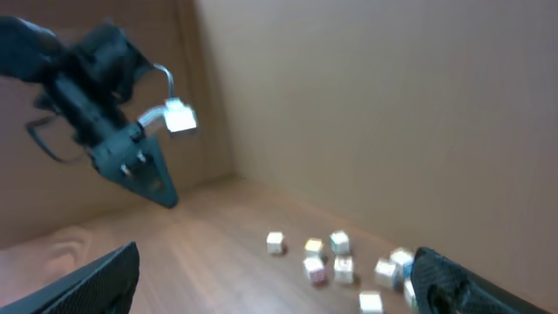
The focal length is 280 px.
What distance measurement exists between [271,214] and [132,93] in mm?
538

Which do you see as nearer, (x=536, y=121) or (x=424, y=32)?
(x=536, y=121)

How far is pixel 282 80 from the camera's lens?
76.1 centimetres

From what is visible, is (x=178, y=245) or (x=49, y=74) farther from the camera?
(x=178, y=245)

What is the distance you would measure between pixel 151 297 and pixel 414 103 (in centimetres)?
60.9

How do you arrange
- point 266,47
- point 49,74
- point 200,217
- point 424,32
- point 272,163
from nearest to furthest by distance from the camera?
1. point 49,74
2. point 424,32
3. point 266,47
4. point 200,217
5. point 272,163

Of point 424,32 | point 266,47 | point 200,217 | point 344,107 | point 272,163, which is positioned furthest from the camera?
point 272,163

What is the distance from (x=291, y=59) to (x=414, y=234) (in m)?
0.483

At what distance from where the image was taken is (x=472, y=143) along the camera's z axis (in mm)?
424

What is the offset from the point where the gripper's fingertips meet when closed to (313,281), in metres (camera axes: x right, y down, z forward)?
(0.070, 0.198, 0.432)

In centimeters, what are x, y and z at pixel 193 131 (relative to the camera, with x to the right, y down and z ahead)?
(-11.1, -3.4, 37.8)

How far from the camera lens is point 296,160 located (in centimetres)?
81.5

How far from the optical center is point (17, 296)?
2.039ft

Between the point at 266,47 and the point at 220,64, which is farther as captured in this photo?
the point at 220,64

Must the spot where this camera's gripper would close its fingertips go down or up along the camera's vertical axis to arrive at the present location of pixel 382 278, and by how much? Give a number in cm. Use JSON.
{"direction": "down", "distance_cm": 17.8}

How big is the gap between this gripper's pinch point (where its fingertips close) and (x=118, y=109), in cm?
33.2

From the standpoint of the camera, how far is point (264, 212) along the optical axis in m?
0.822

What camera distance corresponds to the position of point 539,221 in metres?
0.385

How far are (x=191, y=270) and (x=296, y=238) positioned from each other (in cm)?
24.5

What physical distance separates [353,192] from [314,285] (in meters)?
0.239

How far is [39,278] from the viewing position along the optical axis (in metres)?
0.670

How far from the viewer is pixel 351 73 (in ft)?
1.855

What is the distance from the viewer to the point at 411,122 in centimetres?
49.4

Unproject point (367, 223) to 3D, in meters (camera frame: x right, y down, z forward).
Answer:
(0.213, 0.156, 0.658)

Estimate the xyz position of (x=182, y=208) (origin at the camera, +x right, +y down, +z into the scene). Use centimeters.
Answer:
(-30.8, 16.9, 93.0)

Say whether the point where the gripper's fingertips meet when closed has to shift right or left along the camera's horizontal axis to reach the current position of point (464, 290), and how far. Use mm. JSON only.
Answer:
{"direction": "right", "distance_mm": 47}

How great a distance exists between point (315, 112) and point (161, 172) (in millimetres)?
459
